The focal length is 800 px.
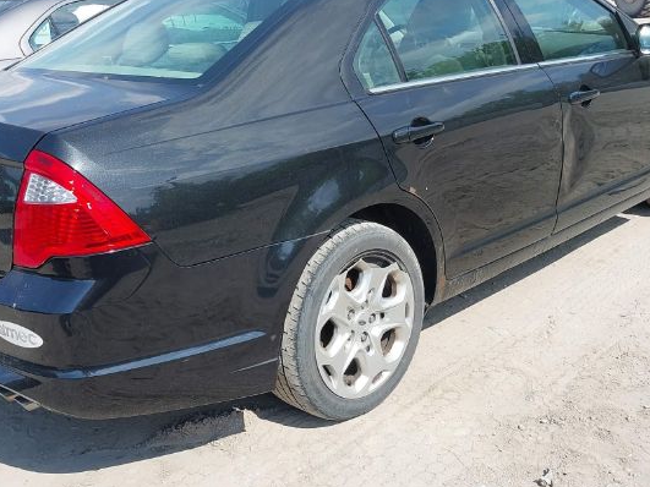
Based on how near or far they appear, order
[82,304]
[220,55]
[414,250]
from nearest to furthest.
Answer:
[82,304], [220,55], [414,250]

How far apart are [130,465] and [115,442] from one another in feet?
0.57

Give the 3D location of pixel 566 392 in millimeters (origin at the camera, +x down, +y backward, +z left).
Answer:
(580, -3237, -938)

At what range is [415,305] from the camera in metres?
3.20

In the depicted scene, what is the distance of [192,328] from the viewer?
248 centimetres

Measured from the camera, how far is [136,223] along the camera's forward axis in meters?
2.30

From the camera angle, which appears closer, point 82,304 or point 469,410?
point 82,304

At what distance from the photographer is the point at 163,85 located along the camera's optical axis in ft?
8.85

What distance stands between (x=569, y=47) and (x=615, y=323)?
4.37ft

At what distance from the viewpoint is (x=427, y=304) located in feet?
11.2

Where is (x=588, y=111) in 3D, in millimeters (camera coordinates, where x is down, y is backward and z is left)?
(-630, -3907, -1250)

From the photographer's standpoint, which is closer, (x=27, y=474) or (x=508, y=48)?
(x=27, y=474)

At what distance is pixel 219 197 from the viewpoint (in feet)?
8.02

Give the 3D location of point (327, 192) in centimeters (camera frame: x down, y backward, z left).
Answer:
(-17, -272, -1)

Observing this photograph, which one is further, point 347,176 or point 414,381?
point 414,381

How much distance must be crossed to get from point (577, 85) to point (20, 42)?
3958 mm

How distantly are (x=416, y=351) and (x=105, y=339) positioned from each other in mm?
1652

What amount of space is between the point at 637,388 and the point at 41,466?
7.49 ft

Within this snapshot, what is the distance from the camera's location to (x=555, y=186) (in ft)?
12.4

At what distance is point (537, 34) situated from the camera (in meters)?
3.74

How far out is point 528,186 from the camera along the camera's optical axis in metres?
3.60

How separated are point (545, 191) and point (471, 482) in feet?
5.00

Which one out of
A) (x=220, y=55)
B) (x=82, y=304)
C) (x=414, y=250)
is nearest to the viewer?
(x=82, y=304)
